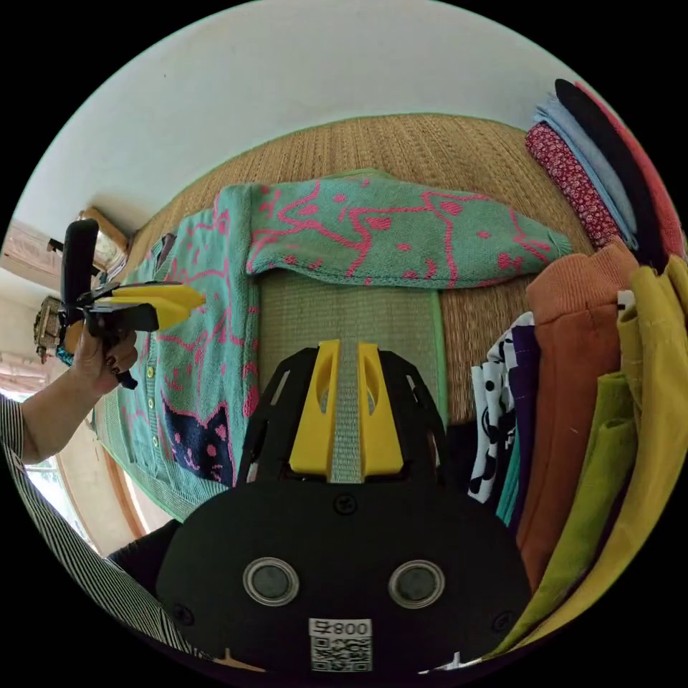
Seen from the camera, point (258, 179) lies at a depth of 30.2 cm.
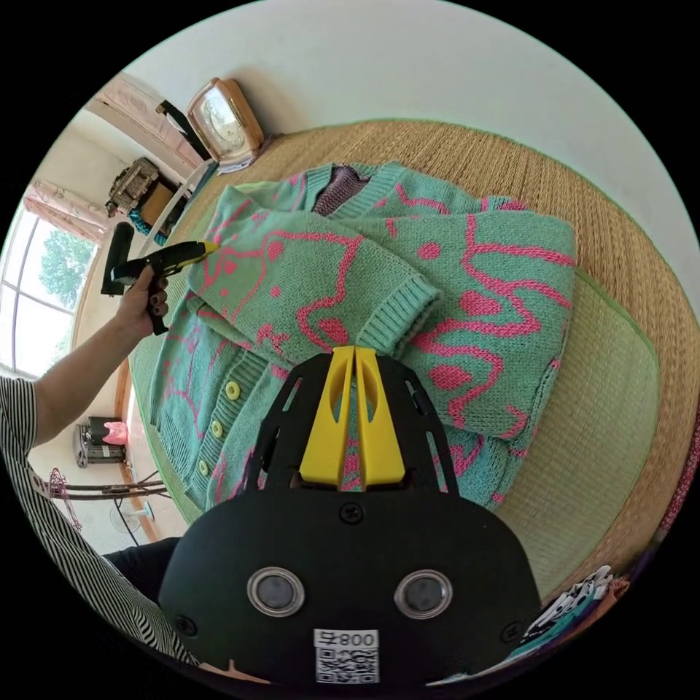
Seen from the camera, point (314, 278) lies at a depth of 17.6 cm.
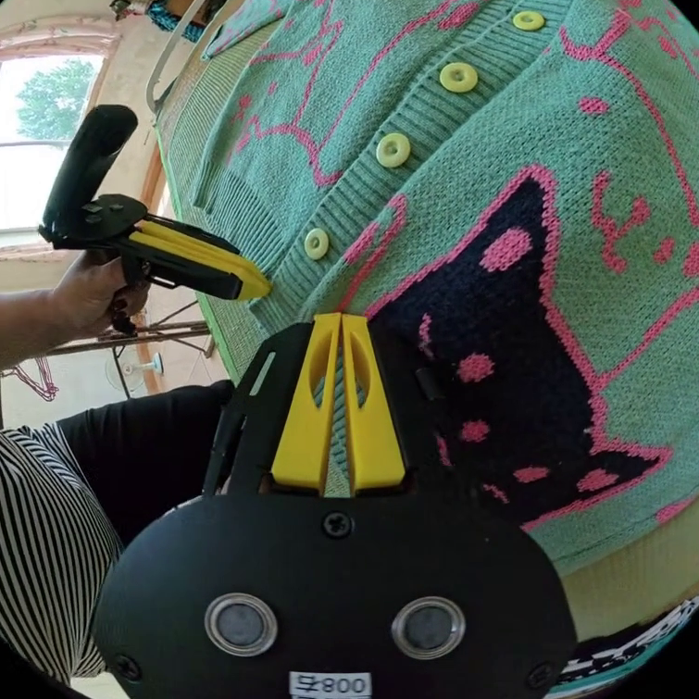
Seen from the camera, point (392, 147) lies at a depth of 11.8 cm.
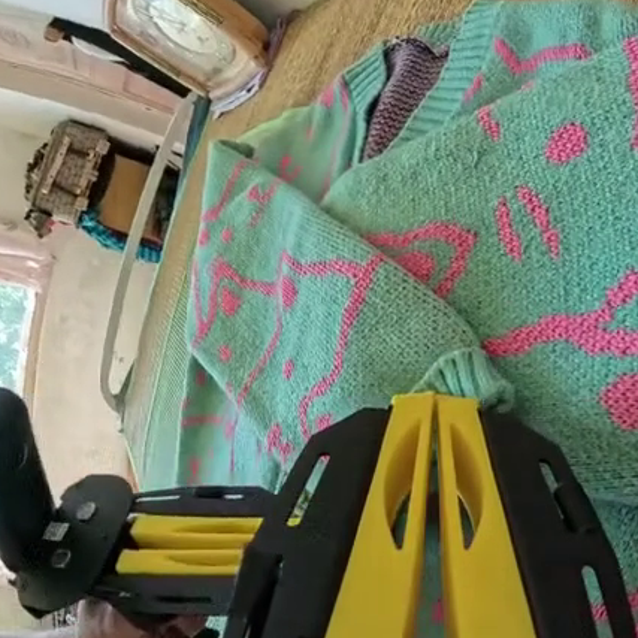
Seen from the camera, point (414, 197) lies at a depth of 21.8 cm.
